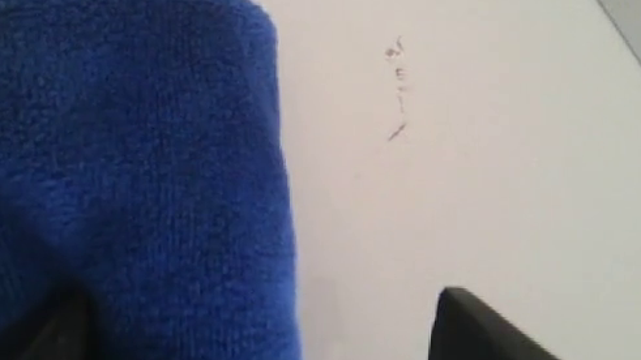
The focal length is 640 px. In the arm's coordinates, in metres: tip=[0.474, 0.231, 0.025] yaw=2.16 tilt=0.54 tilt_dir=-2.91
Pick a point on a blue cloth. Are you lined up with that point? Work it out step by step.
Blue cloth: pixel (93, 123)
Where the gripper would land: (264, 332)
Gap right in the image ≈ -0.032 m
Gap up in the image ≈ 0.036 m
Image right, in the arm's axes = (cos(yaw), sin(yaw)) = (cos(2.16), sin(2.16)) = (-0.556, 0.831)
Image up, in the arm's axes = (-sin(yaw), cos(yaw)) = (-0.831, -0.556)
Move = gap right × image right + gap up × image up = -0.032 × (-0.556, 0.831) + 0.036 × (-0.831, -0.556) = (-0.012, -0.047) m
New position = tip + move = (0.474, 0.231) + (-0.012, -0.047) = (0.462, 0.184) m
Distance to move = √((-0.012)² + (-0.047)²) = 0.049 m
Lined up (within 0.02 m)? 0.049 ≥ 0.02, so no
